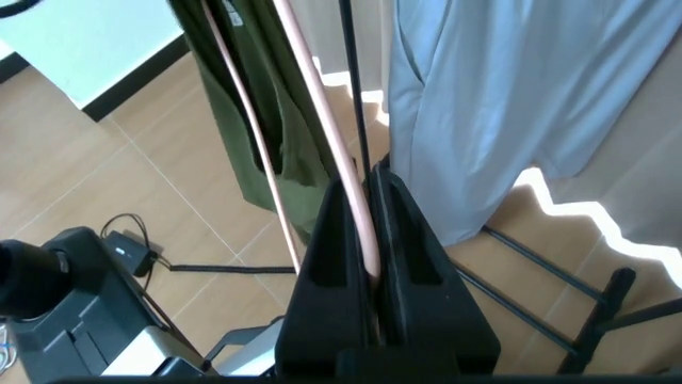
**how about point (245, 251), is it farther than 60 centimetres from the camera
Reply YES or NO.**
YES

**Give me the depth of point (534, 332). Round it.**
91 centimetres.

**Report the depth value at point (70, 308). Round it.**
The camera is 43 centimetres from point (70, 308).

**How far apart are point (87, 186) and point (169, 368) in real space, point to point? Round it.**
Best guess: 154 centimetres.

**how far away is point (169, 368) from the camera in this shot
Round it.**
Point (169, 368) sits about 39 centimetres away.

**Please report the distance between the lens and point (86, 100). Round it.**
The depth is 176 centimetres.

